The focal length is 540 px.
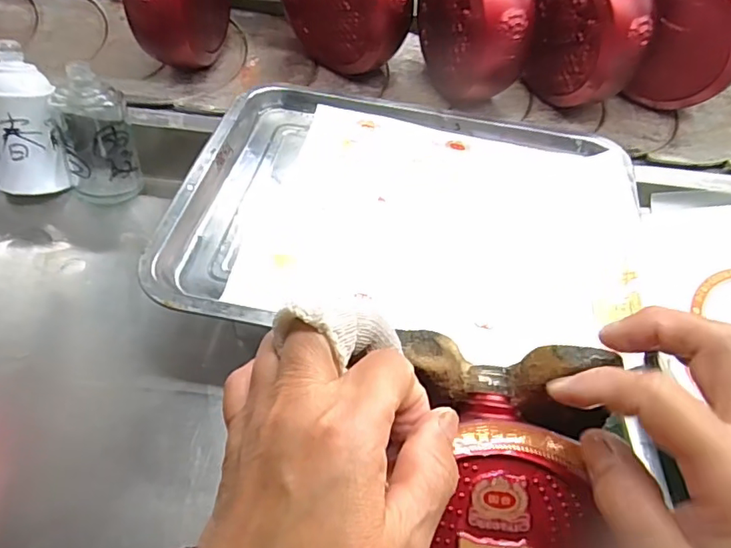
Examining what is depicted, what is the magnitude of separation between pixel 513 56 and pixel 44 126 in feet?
1.345

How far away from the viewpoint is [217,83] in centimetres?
55.3

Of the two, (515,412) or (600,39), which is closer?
(515,412)

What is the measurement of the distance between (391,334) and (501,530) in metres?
0.090

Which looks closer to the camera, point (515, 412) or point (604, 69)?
point (515, 412)

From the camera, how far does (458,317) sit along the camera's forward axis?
365mm

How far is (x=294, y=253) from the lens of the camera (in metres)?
0.396

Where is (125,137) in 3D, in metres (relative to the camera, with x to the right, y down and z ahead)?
(-0.207, -0.118, 0.470)

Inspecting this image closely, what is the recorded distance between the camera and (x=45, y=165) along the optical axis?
475mm

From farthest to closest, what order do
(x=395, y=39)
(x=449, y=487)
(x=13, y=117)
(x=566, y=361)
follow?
(x=395, y=39), (x=13, y=117), (x=566, y=361), (x=449, y=487)

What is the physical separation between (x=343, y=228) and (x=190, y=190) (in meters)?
0.116

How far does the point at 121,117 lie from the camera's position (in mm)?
462

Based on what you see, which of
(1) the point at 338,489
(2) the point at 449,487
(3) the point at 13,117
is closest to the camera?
(1) the point at 338,489

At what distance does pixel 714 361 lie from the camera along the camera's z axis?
0.193 meters

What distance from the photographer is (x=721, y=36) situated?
1.555ft

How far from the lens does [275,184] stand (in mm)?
438

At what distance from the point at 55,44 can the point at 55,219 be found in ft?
0.747

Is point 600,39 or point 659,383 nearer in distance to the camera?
point 659,383

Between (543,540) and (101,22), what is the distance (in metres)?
0.666

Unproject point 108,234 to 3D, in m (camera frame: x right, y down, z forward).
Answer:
(-0.237, -0.037, 0.504)

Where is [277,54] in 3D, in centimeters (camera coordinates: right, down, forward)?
(-9.4, -23.8, 58.4)

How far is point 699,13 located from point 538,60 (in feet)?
0.473

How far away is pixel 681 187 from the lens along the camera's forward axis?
0.481 meters
